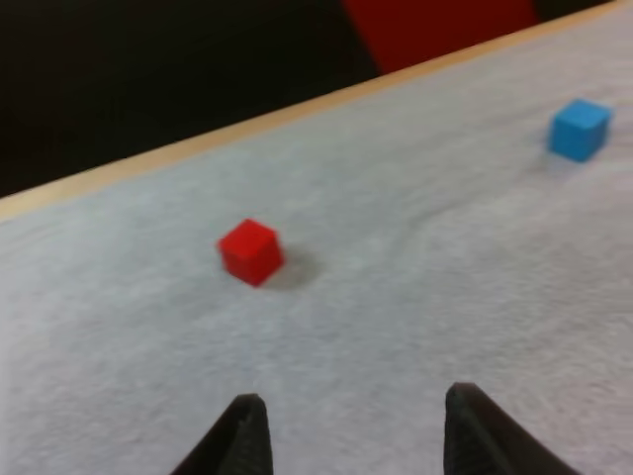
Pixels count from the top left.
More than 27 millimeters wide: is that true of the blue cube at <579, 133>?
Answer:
yes
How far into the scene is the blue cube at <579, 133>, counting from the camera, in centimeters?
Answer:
54.7 centimeters
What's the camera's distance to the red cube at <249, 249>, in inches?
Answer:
20.0 inches
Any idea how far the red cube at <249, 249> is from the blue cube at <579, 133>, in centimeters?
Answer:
31.3 centimeters
